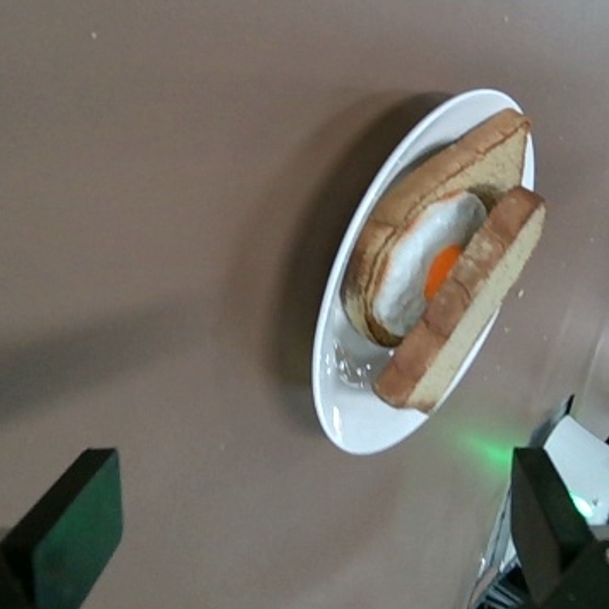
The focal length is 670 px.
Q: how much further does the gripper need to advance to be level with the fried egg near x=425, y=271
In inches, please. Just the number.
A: 7.3
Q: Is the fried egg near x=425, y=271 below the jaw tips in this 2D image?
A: no
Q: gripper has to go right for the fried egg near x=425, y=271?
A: yes
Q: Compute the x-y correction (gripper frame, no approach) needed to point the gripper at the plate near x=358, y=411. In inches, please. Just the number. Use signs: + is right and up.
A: 0.4, -2.6
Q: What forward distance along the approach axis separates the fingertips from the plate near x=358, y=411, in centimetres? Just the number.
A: 19.8
